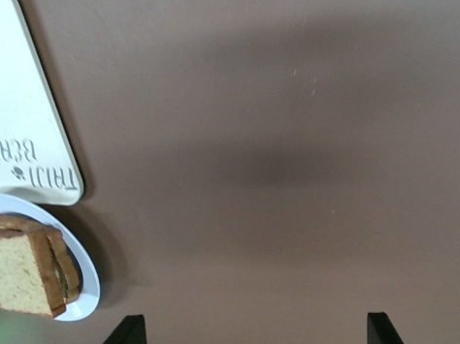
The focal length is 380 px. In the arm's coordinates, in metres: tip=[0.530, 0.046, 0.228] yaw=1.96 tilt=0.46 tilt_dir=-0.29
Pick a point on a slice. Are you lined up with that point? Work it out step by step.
Slice: pixel (12, 261)
Going straight down, the gripper lands at: (339, 143)
Offset right in the picture ~ -0.385 m
Offset up in the picture ~ -0.167 m
Picture right, in the arm's axes = (cos(yaw), sin(yaw)) = (cos(1.96), sin(1.96)) = (-0.379, 0.925)
Picture up, in the arm's axes = (-sin(yaw), cos(yaw)) = (-0.925, -0.379)
Move = offset right * picture right + offset up * picture up = -0.385 * (-0.379, 0.925) + (-0.167) * (-0.925, -0.379) = (0.300, -0.293) m
New position = tip + move = (0.530, 0.046) + (0.300, -0.293) = (0.830, -0.247) m
Distance to move = sqrt(0.300**2 + (-0.293)**2) = 0.419 m
Lined up (within 0.02 m)? 0.419 >= 0.02, so no
